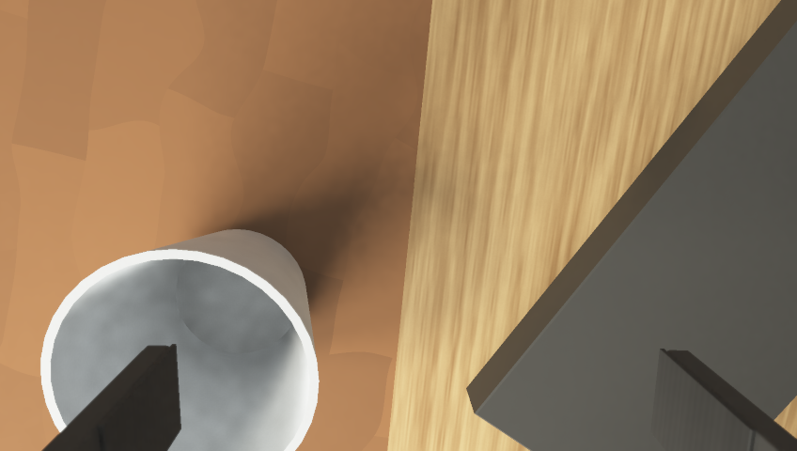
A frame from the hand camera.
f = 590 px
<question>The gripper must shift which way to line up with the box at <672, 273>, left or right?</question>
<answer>right</answer>
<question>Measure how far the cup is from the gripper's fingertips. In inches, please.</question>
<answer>6.6 inches</answer>
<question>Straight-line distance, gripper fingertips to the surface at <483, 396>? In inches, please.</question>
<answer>5.7 inches</answer>
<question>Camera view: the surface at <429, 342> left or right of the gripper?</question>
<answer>right</answer>
